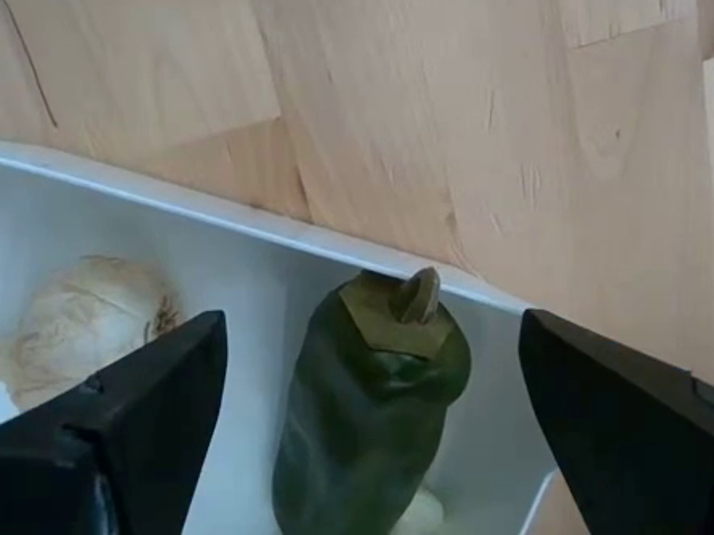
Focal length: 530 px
A cursor meant for the dark green vegetable located at (x=384, y=364) was placed on the white garlic located at (x=100, y=311) by mistake. Which direction, as seen in this photo, corrects it: left or right?
Right.
If the wrist camera were remounted upside down, on which side of the gripper would the white garlic located at (x=100, y=311) show up in its photos, right or left?
Right.
